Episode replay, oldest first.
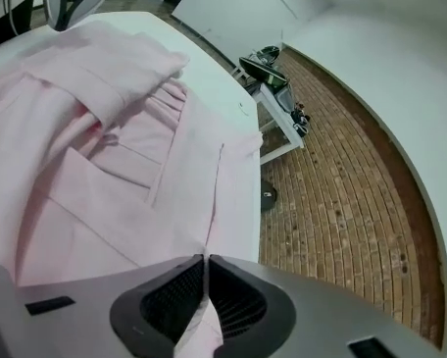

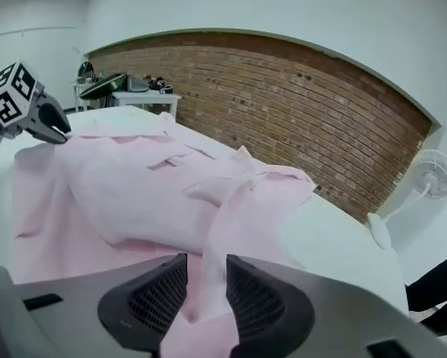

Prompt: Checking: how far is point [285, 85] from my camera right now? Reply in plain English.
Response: The camera is 1.038 m from point [285, 85].

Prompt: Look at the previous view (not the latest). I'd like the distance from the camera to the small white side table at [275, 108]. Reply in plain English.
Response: Close to 1.030 m.

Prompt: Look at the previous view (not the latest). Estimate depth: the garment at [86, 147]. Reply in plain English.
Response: 0.104 m or so.

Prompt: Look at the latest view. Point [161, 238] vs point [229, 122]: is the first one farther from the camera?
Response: nope

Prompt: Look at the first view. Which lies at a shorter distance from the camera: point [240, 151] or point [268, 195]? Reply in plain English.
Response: It's point [240, 151].

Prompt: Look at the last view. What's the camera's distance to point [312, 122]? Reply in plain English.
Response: Close to 1.062 m.

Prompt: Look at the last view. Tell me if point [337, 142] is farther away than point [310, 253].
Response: yep

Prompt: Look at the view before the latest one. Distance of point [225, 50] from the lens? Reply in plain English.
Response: That's 3.169 m.

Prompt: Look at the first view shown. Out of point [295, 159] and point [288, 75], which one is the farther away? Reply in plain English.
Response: Point [288, 75] is the farther one.

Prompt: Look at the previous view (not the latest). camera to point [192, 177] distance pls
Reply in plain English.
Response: About 0.193 m from the camera.

